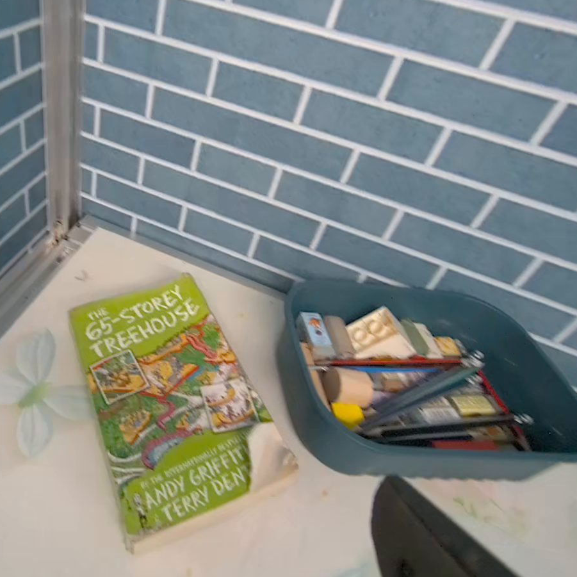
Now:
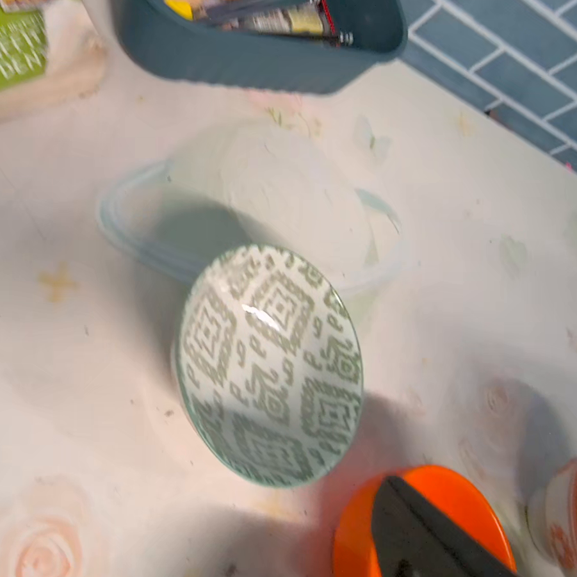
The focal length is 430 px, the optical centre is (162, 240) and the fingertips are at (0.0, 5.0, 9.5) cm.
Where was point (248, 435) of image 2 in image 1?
out of view
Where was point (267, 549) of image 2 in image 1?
out of view
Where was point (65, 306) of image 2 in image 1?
out of view
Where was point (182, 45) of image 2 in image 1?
[358, 452]
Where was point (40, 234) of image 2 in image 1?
out of view
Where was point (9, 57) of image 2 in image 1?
[220, 475]
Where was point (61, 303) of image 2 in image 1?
out of view
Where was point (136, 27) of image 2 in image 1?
[314, 434]
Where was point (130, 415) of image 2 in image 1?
out of view
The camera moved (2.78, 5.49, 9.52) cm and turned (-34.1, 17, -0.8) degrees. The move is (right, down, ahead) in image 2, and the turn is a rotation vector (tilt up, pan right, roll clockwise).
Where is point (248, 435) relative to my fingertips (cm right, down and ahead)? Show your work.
Same point in image 1: out of view, so can't triangulate
Estimated depth ≈ 24.6 cm
Right of the camera ≈ 4.9 cm
Down from the camera ≈ 10.4 cm
Offset = (right, down, depth) - fingertips = (4.9, 10.4, 24.6) - (0.0, 5.0, 9.5) = (4.9, 5.4, 15.1) cm
Would the fingertips close on that exact spot? no
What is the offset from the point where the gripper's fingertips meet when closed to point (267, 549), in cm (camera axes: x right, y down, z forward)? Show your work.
Same point in image 1: out of view, so can't triangulate
Estimated depth ≈ 25.6 cm
Right of the camera ≈ 6.3 cm
Down from the camera ≈ 17.1 cm
Offset = (right, down, depth) - fingertips = (6.3, 17.1, 25.6) - (0.0, 5.0, 9.5) = (6.3, 12.1, 16.1) cm
Would the fingertips close on that exact spot? no
